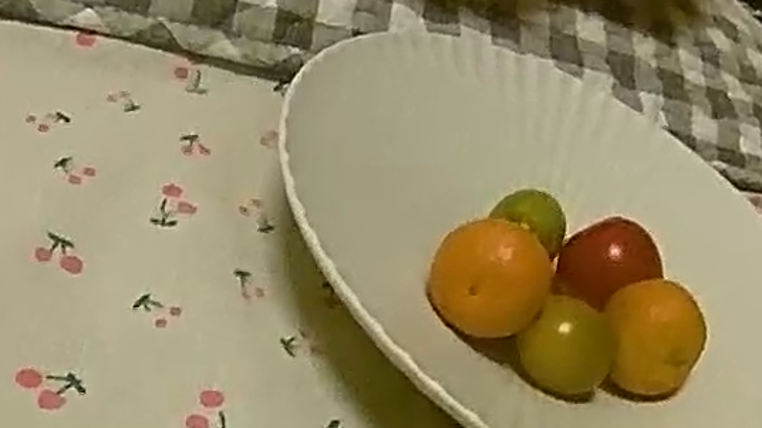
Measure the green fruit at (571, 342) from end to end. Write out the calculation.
Physical size: about 2.8 cm
Endpoints: (538, 384), (597, 311)
Size in pixels = sqrt((597 - 538)^2 + (384 - 311)^2) = 94 px
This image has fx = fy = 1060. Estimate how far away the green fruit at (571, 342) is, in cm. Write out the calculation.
Distance = focal length * physical size / size in pixels = 1060 * 2.8 / 94 = 31.6 cm
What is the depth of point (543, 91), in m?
0.38
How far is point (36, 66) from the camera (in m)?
0.35
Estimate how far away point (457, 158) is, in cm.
35.9
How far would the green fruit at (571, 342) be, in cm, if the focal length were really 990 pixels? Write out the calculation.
Distance = focal length * physical size / size in pixels = 990 * 2.8 / 94 = 29.5 cm
